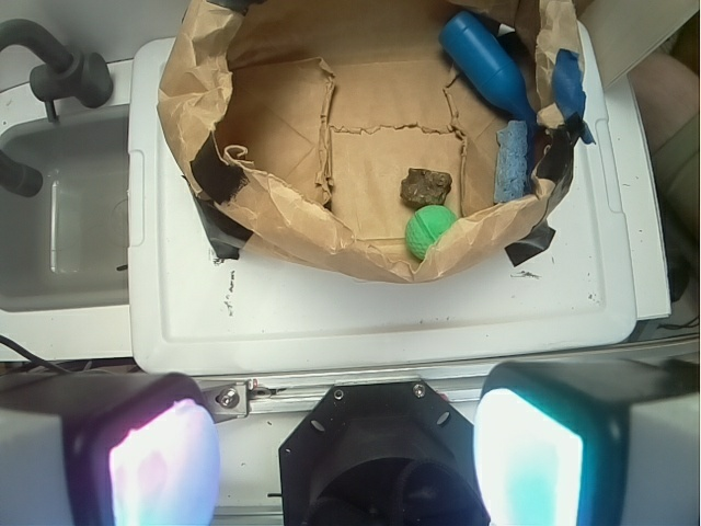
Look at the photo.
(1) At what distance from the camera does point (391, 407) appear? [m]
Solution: 0.268 m
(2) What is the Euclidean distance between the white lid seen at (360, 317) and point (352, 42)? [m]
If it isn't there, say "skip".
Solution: 0.232 m
